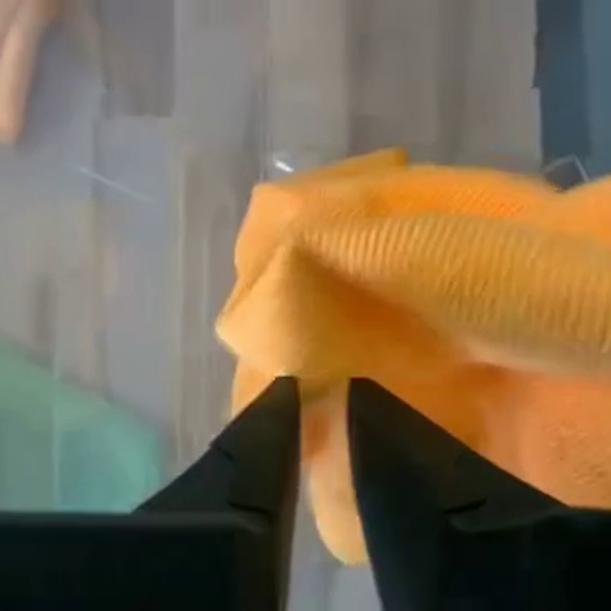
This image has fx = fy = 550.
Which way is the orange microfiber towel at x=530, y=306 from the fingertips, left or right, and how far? 4 cm right or so.
